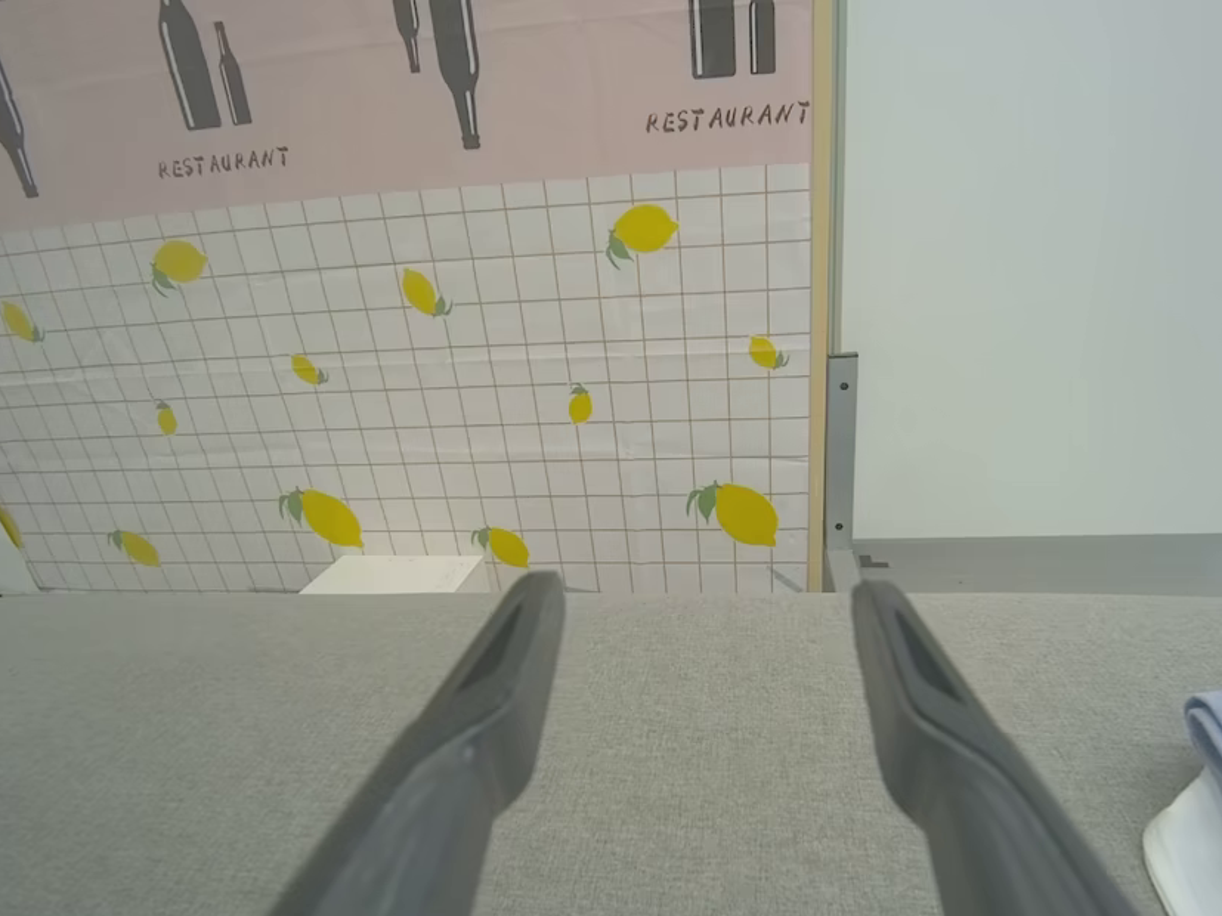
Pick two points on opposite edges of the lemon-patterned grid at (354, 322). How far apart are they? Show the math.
Real span ≈ 46.5 cm
Endpoints: (346, 196), (371, 552)
Span in pixels = √((371 - 346)² + (552 - 196)²) = 357 px
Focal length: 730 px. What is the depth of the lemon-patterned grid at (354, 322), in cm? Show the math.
Distance = focal length · real span / span in pixels = 730 · 46.5 / 357 = 95.1 cm
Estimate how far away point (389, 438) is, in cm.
96.4
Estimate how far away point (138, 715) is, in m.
0.368
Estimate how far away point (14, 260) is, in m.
0.915
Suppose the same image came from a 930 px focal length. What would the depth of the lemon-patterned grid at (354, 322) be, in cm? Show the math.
Distance = focal length · real span / span in pixels = 930 · 46.5 / 357 = 121.1 cm
